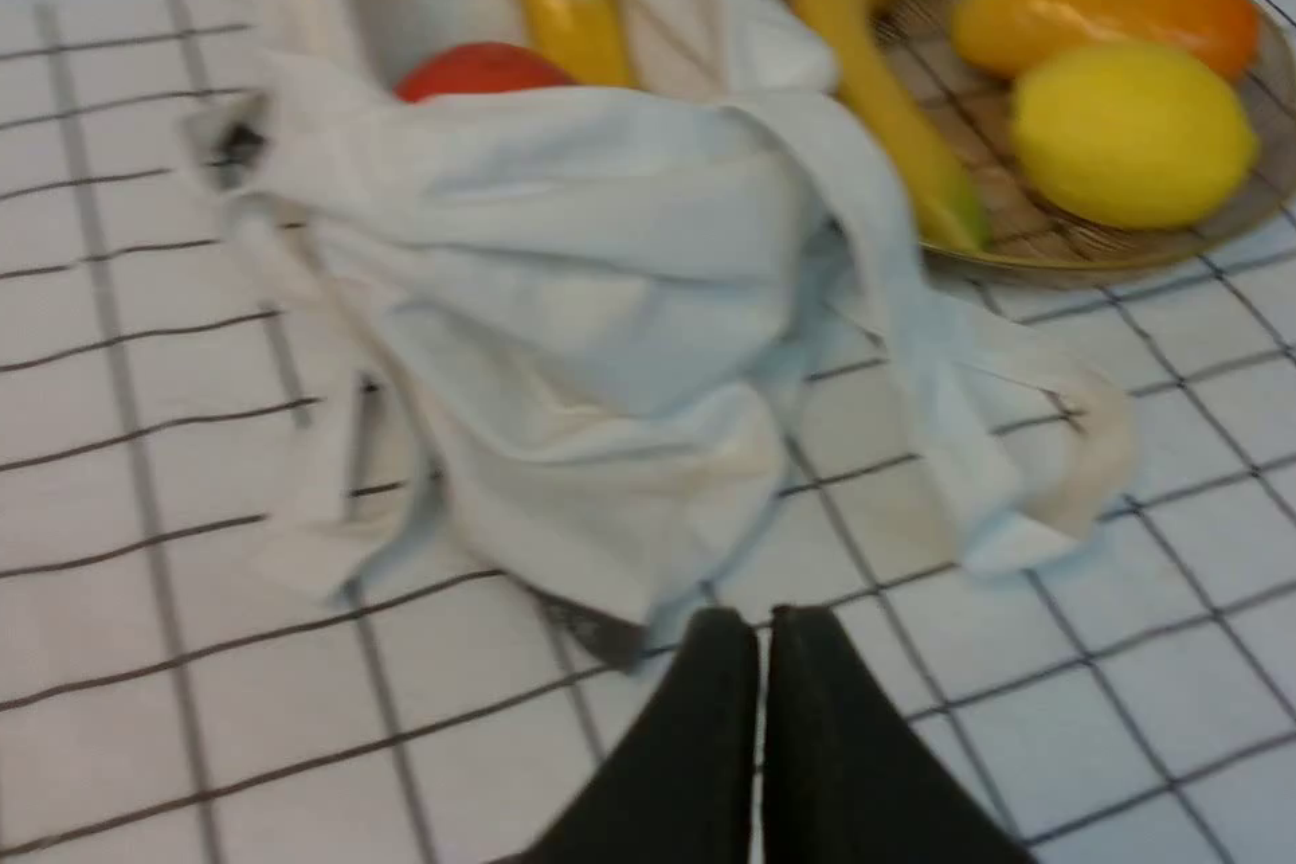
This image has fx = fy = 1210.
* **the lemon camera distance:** 0.416 m
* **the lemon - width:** 0.083 m
